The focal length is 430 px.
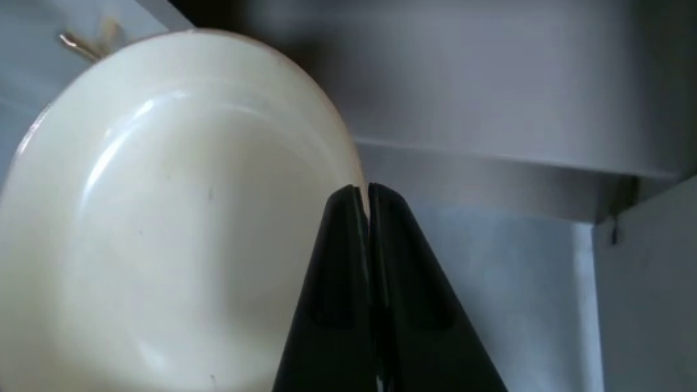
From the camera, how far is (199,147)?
17.3cm

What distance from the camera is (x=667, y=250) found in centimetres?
44.3

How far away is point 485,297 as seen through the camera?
0.80 m

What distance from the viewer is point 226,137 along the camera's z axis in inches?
6.69

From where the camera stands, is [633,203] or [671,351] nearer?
[671,351]

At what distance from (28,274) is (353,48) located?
0.45m

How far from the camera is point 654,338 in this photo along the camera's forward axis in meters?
0.46

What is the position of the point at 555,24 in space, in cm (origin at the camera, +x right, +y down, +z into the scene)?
(22.3, -18.5, 47.7)

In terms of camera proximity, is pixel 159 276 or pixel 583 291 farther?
pixel 583 291

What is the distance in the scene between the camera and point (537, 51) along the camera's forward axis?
1.565ft

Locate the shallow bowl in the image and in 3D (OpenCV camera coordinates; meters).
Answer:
(163,237), at (-0.075, 0.017, 0.173)

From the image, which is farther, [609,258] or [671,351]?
[609,258]

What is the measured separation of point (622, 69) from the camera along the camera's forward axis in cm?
44.8

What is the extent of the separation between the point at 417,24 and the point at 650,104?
0.26m

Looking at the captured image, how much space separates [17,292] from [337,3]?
1.624 feet

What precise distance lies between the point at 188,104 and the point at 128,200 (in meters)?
0.05

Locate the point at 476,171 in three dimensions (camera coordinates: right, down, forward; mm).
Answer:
(217, -40, 738)

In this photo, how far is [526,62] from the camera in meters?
0.48
